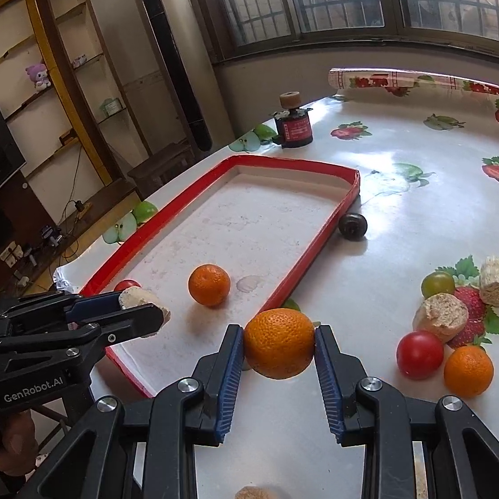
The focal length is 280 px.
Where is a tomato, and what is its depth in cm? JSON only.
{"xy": [418, 354], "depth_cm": 14.9}
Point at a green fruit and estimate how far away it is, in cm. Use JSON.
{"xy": [437, 284], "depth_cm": 18.3}
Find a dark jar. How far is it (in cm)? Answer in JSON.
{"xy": [294, 124], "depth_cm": 40.6}
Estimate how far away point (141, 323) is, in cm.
15.4
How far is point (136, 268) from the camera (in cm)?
30.4
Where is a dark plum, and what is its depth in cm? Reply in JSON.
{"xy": [352, 226], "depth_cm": 25.0}
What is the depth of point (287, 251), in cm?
26.7
